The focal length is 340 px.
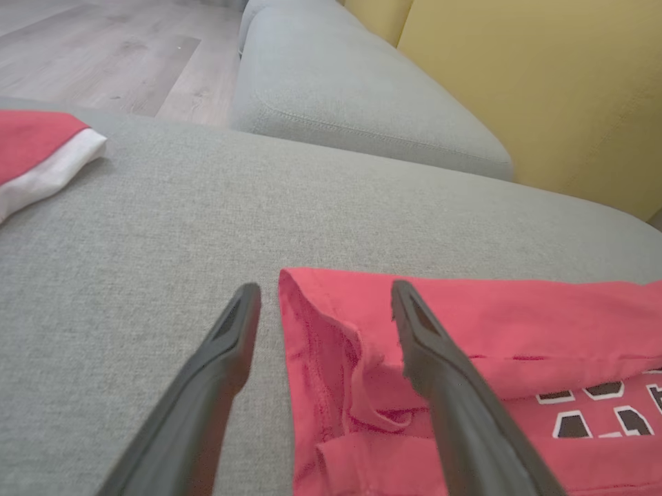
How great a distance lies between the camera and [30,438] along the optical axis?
0.11 metres

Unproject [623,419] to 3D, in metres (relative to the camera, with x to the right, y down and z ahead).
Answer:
(0.174, 0.102, 0.191)

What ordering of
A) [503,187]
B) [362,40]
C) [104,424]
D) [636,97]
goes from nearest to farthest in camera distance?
[104,424] → [503,187] → [636,97] → [362,40]

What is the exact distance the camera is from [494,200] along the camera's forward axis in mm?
382

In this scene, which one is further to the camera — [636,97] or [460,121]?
[460,121]

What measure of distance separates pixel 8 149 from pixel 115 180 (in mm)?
59

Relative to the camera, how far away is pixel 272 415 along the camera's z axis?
0.471ft

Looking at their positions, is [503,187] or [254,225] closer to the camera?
[254,225]

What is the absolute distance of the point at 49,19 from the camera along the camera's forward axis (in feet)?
5.33

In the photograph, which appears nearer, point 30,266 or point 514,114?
point 30,266

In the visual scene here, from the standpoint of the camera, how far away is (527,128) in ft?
2.44

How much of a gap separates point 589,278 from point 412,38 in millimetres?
1347

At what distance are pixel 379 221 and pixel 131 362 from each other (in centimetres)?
19.6

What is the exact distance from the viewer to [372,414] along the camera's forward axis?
5.49 inches

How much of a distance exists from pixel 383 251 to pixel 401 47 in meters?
1.47

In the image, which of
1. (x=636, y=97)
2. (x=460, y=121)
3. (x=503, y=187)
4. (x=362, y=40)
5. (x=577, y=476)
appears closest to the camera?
(x=577, y=476)

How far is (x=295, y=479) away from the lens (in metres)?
0.13

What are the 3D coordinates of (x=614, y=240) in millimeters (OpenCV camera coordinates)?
(339, -10, 399)

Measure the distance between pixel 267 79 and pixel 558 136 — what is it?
1.875ft

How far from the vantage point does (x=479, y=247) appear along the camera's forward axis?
0.28 metres

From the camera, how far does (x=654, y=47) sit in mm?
538

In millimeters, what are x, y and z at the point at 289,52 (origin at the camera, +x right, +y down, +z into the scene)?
(-91, -435, 757)

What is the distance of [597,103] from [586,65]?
8.8cm
